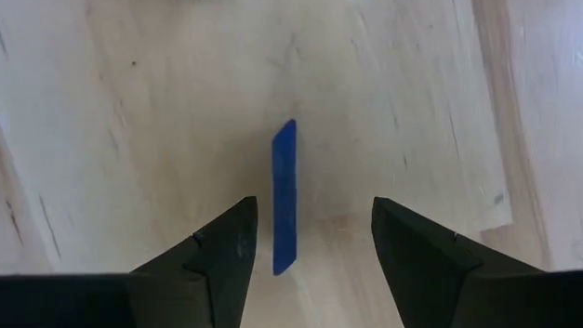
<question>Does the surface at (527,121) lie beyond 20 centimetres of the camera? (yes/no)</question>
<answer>no</answer>
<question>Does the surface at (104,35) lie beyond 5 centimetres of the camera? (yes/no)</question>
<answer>yes</answer>
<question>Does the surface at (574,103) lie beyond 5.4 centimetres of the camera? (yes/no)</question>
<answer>yes</answer>
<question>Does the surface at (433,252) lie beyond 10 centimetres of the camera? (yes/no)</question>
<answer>no</answer>
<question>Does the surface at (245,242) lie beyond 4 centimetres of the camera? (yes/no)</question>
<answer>yes</answer>
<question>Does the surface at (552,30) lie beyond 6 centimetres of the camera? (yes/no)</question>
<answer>yes</answer>
